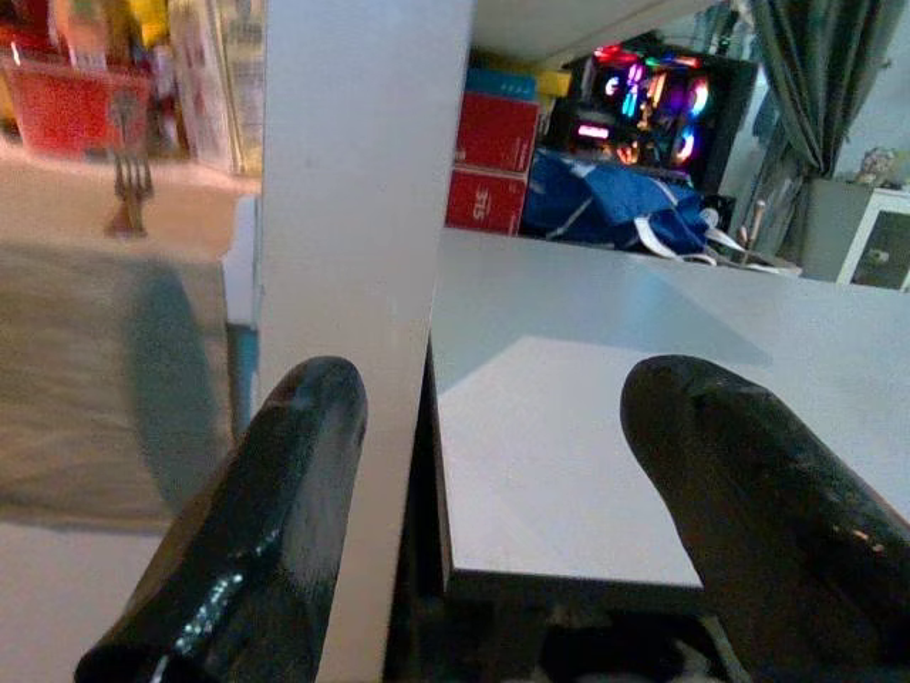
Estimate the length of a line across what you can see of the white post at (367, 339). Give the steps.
True span ≈ 8.6 cm
Endpoints: (259, 335), (427, 342)
Span in the image = sqrt((427 - 259)^2 + (342 - 335)^2) = 168 px
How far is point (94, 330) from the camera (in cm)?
29.0
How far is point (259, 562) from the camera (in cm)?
5.8
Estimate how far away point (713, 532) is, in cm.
7.8
